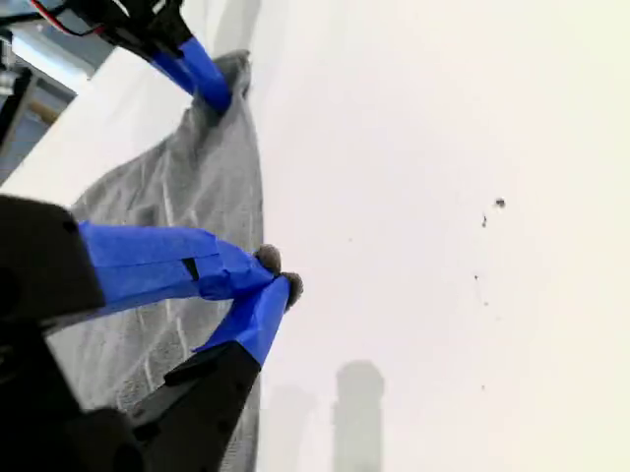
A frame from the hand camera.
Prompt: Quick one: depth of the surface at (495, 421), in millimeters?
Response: 135 millimeters.

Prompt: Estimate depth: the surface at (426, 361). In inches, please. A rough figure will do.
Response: Somewhere near 6 inches.

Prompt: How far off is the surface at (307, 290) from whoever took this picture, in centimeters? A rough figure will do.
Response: The camera is 21 centimeters from the surface at (307, 290).

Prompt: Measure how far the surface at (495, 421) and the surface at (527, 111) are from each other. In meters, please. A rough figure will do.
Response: They're about 0.11 meters apart.

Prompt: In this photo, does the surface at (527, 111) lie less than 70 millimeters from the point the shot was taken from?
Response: No

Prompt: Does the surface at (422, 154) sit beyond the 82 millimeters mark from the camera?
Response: Yes

